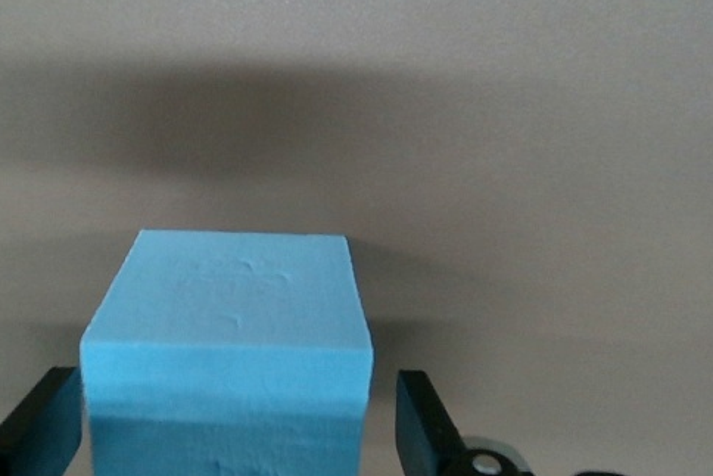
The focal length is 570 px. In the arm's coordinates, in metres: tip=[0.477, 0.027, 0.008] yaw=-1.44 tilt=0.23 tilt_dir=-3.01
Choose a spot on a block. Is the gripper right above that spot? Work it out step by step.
Block: pixel (227, 383)
Going straight down, the gripper lands at: (239, 384)
Error right in the image ≈ 0.000 m
Error up in the image ≈ 0.033 m
Image right, in the arm's axes = (cos(yaw), sin(yaw)) = (cos(-1.44), sin(-1.44)) = (0.130, -0.991)
Image up, in the arm's axes = (-sin(yaw), cos(yaw)) = (0.991, 0.130)
Move = error right × image right + error up × image up = 0.000 × (0.130, -0.991) + 0.033 × (0.991, 0.130) = (0.033, 0.004) m
New position = tip + move = (0.477, 0.027) + (0.033, 0.004) = (0.510, 0.031) m
Distance to move = √(0.033² + 0.004²) = 0.033 m
Lined up (within 0.02 m)? 0.033 ≥ 0.02, so no
